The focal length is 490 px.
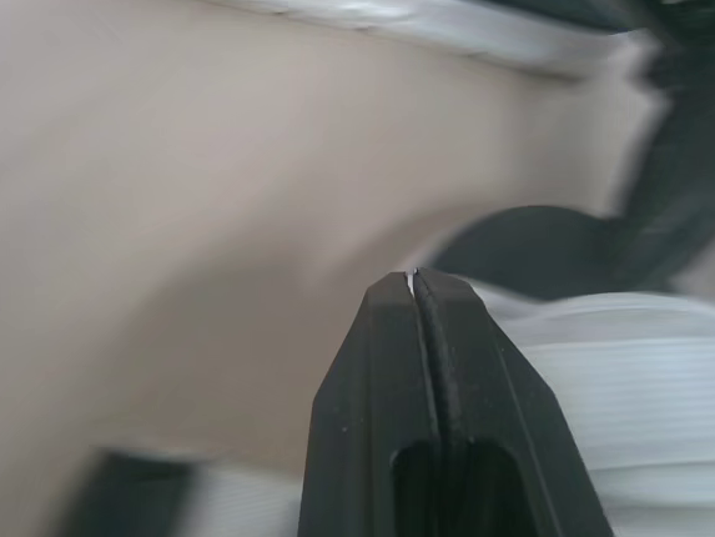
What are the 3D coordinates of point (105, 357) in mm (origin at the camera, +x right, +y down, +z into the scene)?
(-55, 19, 108)

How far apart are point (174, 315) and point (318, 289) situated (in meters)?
0.037

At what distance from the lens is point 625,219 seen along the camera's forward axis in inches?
5.70

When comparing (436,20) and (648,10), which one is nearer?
(648,10)

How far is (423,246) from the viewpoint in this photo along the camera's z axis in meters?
0.147

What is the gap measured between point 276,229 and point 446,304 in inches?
2.96

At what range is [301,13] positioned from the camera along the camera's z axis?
19.0 cm

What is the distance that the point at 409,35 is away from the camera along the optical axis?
20.4 centimetres

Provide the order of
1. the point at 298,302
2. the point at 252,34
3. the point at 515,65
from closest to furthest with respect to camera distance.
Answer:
the point at 298,302, the point at 252,34, the point at 515,65

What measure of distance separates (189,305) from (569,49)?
206mm

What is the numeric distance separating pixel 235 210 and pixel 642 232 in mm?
115

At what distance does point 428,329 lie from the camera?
0.069 metres

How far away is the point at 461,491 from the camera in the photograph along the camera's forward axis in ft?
0.190

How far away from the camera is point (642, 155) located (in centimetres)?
14.7

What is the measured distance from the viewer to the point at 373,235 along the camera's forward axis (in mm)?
145

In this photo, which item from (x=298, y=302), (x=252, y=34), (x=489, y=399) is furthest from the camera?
(x=252, y=34)

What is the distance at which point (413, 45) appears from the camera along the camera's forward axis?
20.3cm

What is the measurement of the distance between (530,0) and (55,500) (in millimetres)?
235

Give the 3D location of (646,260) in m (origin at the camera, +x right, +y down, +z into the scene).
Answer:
(0.083, -0.002, 0.137)

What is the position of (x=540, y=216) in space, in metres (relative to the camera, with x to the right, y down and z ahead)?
(0.059, -0.017, 0.155)

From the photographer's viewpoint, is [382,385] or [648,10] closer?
[382,385]

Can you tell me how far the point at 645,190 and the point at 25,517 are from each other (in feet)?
0.552
